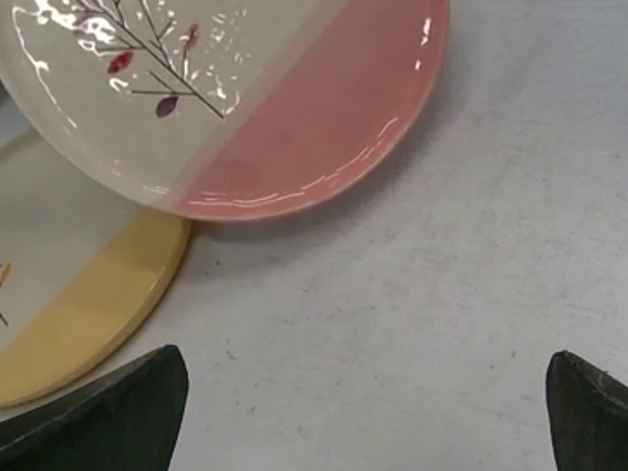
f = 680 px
**the point at x=620, y=413 or the point at x=95, y=111 nearer to camera**
the point at x=620, y=413

**the point at x=609, y=188 or the point at x=18, y=297 nearer to camera**
the point at x=609, y=188

**What's the z-distance of the point at x=135, y=30 from the camera?**
33 cm

**What's the range from the camera to the point at x=195, y=406?**
32 cm

**If I'm looking through this camera, how far away is the point at x=133, y=131?**
33 cm

**Estimate, in the real 3D scene, the distance from the point at x=135, y=30 to the point at x=620, y=413.**
29 cm

**Please determine how far apart the point at x=133, y=131 and the point at x=95, y=111 are.**
2 cm

**For the log: distance between the point at x=195, y=406 and the point at x=18, y=297?**
15 cm

